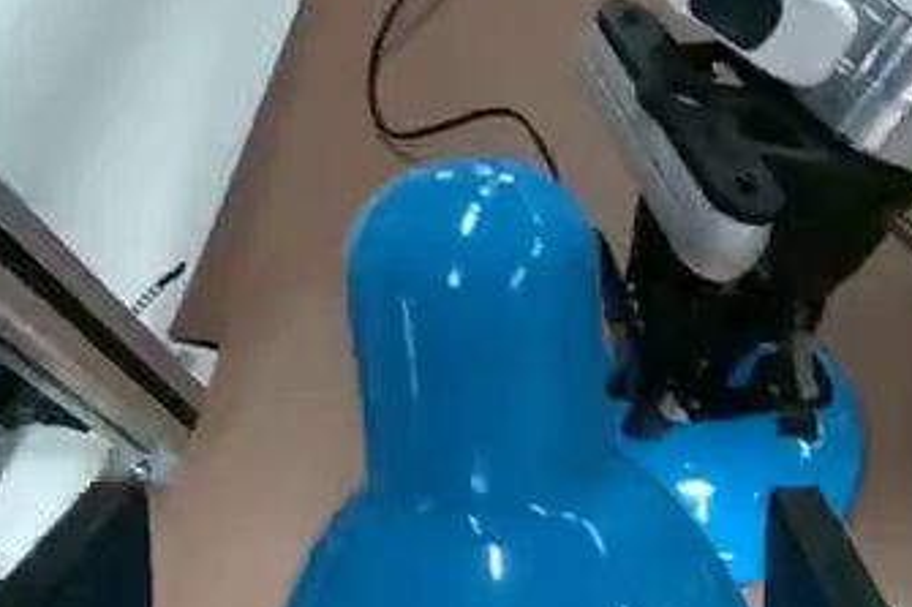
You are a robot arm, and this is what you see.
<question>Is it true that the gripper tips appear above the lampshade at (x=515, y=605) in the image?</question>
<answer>Yes.</answer>
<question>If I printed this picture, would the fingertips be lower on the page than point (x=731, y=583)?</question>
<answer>No.</answer>
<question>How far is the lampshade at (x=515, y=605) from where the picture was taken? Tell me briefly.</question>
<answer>Roughly 6.9in.</answer>
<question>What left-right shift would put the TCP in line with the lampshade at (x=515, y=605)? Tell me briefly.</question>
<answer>Roughly 0.3in right.</answer>
